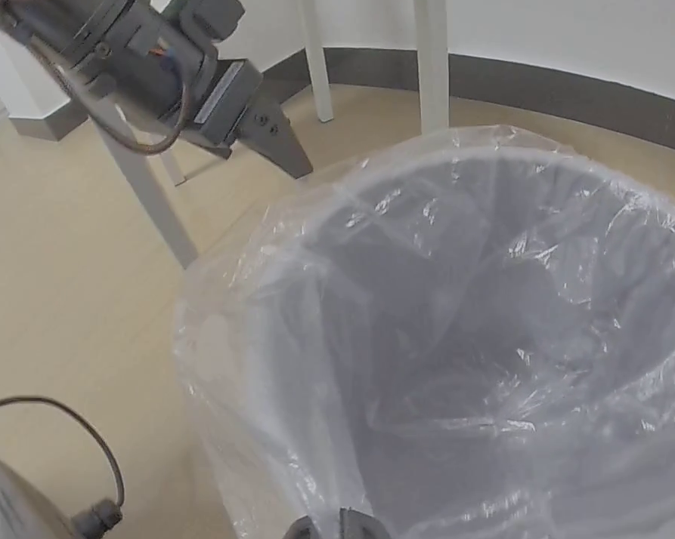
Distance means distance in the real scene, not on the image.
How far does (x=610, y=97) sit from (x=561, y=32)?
14.6 centimetres

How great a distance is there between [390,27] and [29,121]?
50.63 inches

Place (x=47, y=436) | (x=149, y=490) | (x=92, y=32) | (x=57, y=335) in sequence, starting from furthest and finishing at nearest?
(x=57, y=335), (x=47, y=436), (x=149, y=490), (x=92, y=32)

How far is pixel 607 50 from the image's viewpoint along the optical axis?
56.2 cm

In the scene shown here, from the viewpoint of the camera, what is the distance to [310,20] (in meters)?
0.653

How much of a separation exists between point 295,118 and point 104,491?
2.565 ft

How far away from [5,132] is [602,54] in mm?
2378

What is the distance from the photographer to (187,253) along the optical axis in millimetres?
420

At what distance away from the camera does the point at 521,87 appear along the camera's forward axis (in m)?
0.703

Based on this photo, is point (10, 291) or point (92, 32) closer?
point (92, 32)

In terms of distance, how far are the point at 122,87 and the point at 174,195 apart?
0.571 m

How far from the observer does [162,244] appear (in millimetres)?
616

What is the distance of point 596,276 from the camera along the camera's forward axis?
20.3 cm

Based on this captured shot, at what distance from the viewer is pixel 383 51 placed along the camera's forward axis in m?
0.814

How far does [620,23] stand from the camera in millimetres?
517

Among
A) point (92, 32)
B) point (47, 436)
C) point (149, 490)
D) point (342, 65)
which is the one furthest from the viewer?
point (342, 65)

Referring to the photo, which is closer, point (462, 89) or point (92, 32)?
point (92, 32)

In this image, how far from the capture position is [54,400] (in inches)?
17.15

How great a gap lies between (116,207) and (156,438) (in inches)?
21.03

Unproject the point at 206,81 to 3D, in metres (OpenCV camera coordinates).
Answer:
(-0.072, -0.106, 0.203)

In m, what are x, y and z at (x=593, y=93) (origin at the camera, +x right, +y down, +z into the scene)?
(0.472, -0.336, 0.625)

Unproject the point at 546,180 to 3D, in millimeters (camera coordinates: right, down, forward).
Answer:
(113, -50, 197)
